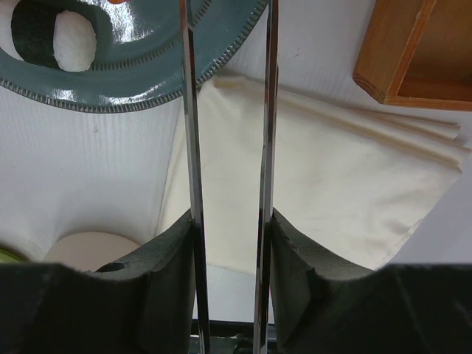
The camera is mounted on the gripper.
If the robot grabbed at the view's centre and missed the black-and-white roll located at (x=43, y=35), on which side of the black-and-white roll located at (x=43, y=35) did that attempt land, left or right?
right

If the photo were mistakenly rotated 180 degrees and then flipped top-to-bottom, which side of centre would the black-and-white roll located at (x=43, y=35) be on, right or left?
right

